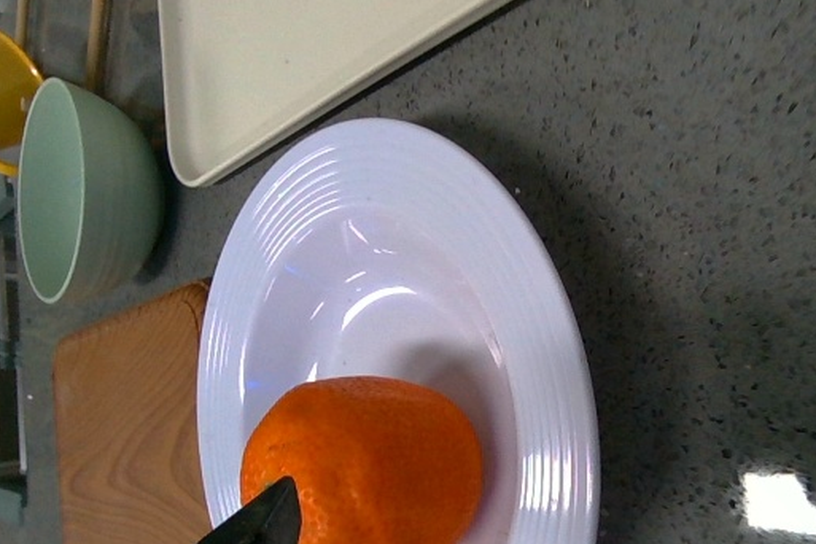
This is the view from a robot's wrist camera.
how far ahead of the gripper tips is the wooden board @ (124,371) along its axis
A. 11 in
B. 17 in
C. 27 in
Answer: A.
how far ahead of the gripper tips is the plate @ (379,256) along its axis
A. 6 in
B. 3 in
C. 2 in
Answer: A.
Is the plate @ (379,256) to the gripper's left or to its right?
A. left
B. right
Answer: A.
How far off is the orange @ (379,454) from the hand's fingertips?
A. 3 in
B. 2 in
Answer: A.
Q: lateral offset of the wooden board @ (124,371) from the end effector's fingertips.
A. 10 in right
B. 10 in left
Answer: B.
